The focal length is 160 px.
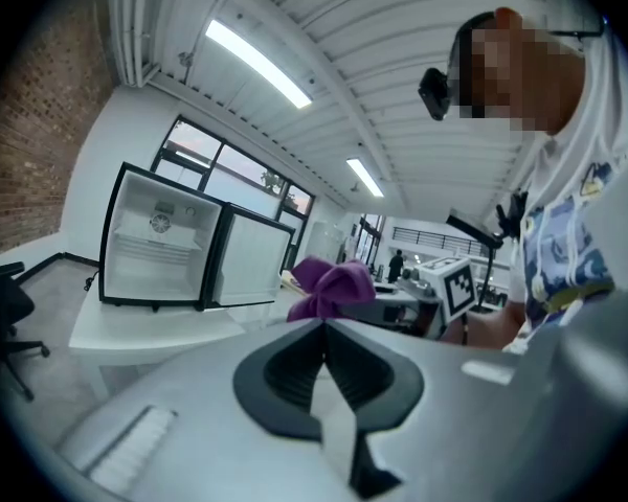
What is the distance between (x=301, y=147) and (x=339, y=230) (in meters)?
2.167

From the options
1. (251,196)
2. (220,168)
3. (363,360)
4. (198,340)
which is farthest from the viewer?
(251,196)

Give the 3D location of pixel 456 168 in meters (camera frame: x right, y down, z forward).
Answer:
(1.997, -1.135, 1.567)

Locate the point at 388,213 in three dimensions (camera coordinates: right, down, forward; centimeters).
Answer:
(185.9, -91.8, 362.2)

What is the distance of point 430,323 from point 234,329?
0.616 meters

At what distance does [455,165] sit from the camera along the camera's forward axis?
152.8cm

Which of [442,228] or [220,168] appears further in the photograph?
[442,228]

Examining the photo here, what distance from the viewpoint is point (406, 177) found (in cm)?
229.2

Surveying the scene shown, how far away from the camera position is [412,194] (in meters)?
2.718

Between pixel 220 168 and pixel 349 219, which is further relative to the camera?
pixel 349 219

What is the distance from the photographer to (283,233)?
73.8 centimetres

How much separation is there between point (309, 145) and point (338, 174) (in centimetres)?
92.7

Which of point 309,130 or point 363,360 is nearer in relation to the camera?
point 363,360

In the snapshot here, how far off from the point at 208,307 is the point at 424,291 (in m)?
0.705

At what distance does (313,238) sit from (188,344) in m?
3.484

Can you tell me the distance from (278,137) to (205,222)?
250.3 centimetres

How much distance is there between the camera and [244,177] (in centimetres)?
263.9

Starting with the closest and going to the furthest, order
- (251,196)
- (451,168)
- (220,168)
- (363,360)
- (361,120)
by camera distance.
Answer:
(363,360), (361,120), (451,168), (220,168), (251,196)

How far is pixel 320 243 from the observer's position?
3632mm

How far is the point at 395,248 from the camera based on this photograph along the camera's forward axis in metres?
3.901

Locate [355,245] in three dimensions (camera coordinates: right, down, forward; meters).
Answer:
(1.154, -0.158, 4.310)

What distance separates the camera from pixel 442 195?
230.6cm

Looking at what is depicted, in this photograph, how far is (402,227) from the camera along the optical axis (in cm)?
381.7
